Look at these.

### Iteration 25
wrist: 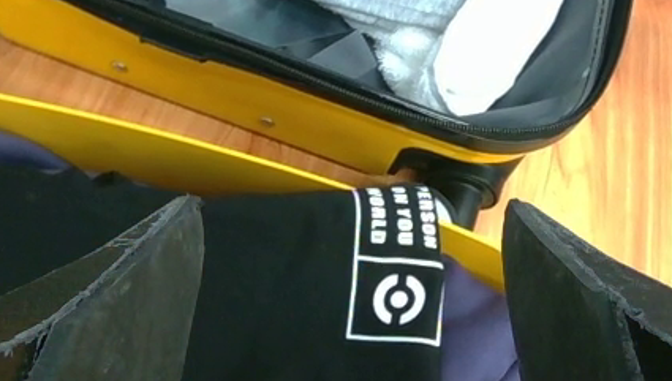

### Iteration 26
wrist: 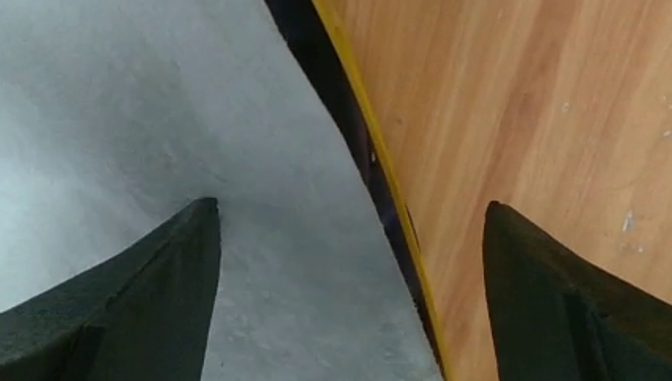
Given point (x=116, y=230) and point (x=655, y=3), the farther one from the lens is point (x=655, y=3).
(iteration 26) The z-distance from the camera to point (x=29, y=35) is 12.8 cm.
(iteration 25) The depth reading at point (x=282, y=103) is 34.8 cm.
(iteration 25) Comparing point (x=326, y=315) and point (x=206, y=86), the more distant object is point (x=206, y=86).
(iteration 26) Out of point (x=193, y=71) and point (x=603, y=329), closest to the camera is point (x=603, y=329).
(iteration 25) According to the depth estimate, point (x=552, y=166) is 43.9 cm from the camera.
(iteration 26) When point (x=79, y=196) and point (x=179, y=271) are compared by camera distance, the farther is point (x=79, y=196).
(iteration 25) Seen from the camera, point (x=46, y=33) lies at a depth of 37.5 cm.
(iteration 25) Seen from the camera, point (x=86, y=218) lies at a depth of 25.4 cm.
